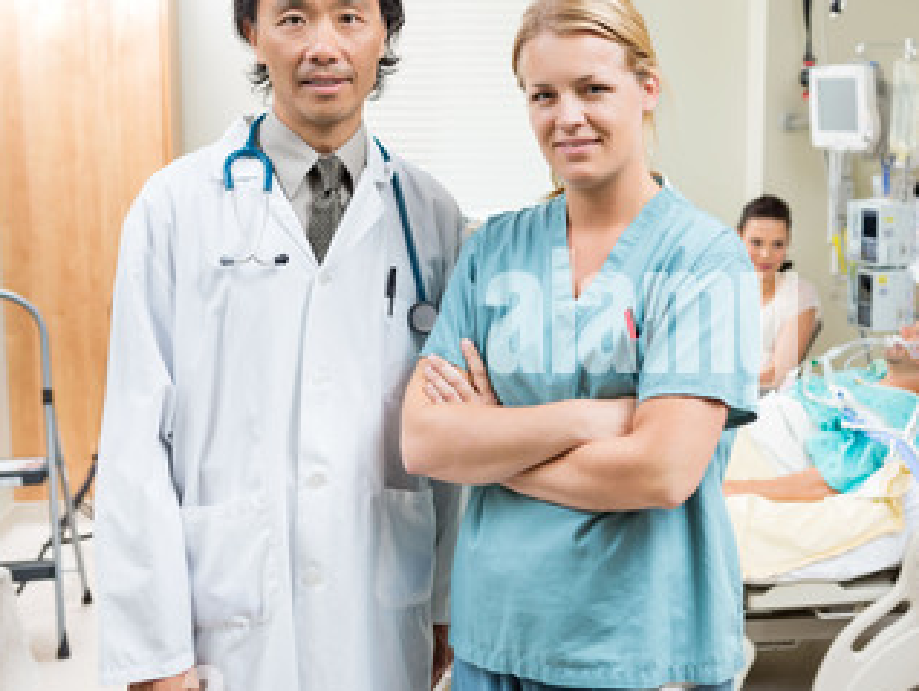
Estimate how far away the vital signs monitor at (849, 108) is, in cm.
373.6
